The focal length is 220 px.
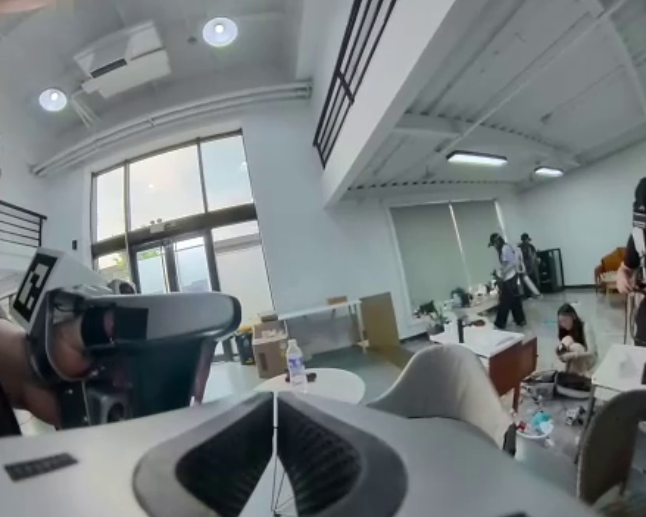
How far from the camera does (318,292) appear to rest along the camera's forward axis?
3608 millimetres

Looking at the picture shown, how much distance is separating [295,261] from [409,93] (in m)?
2.709

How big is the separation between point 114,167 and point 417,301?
6.819 meters

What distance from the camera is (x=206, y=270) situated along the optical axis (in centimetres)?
350.6

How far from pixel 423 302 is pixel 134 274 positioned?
551.6 cm

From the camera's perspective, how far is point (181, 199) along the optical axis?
358.3 cm

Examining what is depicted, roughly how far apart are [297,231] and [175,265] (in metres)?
2.265

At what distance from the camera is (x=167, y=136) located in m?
3.396

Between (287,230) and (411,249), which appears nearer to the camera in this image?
(287,230)

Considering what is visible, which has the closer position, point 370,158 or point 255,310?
point 370,158

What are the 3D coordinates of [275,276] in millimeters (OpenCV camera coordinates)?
(-748, 280, 3496)

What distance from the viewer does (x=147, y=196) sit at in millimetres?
3417

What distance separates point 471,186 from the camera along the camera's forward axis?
502.9 centimetres

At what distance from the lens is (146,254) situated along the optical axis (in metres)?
3.250

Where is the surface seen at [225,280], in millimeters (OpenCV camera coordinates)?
(-1659, 367, 3548)

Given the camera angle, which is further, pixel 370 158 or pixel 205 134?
pixel 205 134

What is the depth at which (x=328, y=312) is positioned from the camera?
349.9 centimetres
